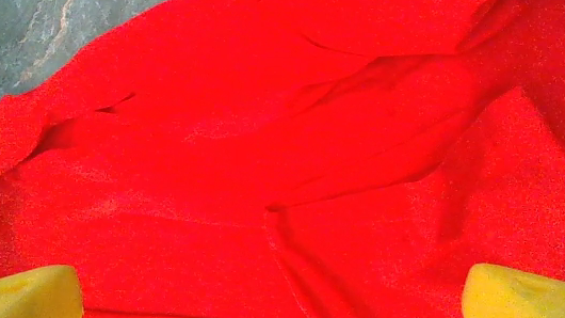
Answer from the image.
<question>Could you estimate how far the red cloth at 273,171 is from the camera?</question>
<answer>0.260 m</answer>
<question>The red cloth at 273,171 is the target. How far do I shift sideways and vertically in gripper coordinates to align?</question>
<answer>right 0.002 m, down 0.065 m</answer>
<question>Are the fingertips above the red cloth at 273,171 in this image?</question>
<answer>no</answer>
